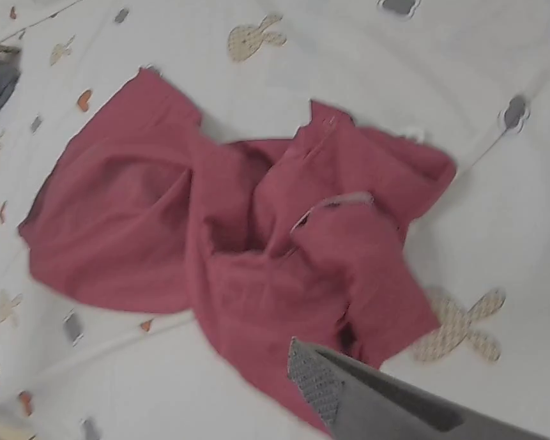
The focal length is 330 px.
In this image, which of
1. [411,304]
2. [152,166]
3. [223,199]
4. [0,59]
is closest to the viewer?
[411,304]

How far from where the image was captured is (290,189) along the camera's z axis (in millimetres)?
269

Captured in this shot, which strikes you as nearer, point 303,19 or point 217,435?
point 217,435

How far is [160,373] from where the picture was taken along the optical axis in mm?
330

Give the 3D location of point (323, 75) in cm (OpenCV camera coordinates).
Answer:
(5.9, -15.1, 35.2)

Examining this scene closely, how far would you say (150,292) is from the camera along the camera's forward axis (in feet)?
1.11

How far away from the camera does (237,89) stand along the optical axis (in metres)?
0.38

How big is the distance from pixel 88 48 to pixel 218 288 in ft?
1.78

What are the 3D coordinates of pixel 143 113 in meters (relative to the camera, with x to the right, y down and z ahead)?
(-0.172, -0.146, 0.411)

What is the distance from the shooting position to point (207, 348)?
1.061 ft

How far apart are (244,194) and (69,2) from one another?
0.70 m

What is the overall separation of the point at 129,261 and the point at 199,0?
396mm

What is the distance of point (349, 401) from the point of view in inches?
3.21

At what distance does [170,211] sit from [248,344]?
6.02 inches

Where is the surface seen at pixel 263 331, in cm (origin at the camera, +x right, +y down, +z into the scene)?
(-0.5, 8.0, 23.9)

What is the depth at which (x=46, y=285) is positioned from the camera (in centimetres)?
33.0

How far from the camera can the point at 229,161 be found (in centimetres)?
28.1

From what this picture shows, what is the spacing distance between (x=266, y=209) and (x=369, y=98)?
16.1cm

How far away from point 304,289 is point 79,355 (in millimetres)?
318

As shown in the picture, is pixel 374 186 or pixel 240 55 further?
pixel 240 55

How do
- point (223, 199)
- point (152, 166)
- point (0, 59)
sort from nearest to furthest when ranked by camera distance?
point (223, 199) < point (152, 166) < point (0, 59)

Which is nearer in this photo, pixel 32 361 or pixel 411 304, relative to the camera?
pixel 411 304

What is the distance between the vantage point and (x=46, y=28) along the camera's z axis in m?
0.59
